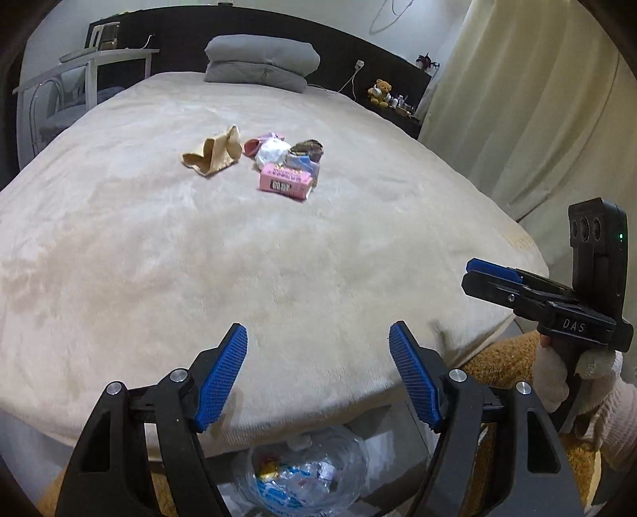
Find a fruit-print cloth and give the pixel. No fruit-print cloth in view, so I can't say.
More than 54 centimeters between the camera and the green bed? No green bed in view, so I can't say.
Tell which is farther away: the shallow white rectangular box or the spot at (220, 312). I can't find the shallow white rectangular box in this picture.
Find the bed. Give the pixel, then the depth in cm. (119, 238), 16.5 centimeters
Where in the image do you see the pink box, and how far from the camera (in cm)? (284, 182), 29.1 centimeters
